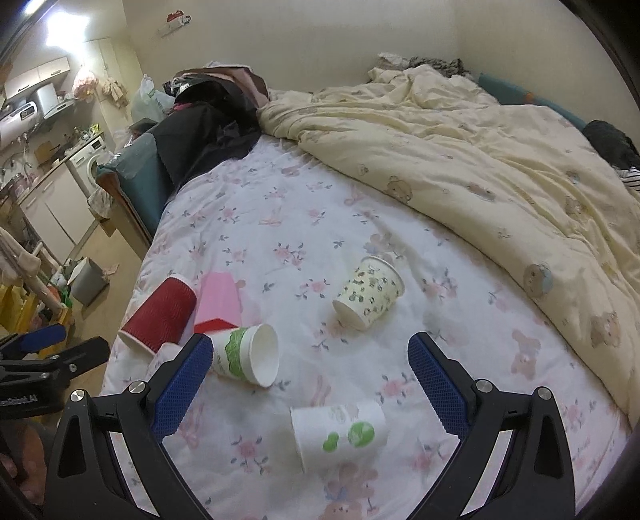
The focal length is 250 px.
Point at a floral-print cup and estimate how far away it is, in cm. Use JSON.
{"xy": [376, 284], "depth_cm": 27.6}
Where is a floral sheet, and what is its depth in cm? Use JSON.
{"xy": [274, 217], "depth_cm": 47.1}
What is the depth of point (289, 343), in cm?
30.0
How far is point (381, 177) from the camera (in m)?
0.43
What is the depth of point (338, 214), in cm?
45.4
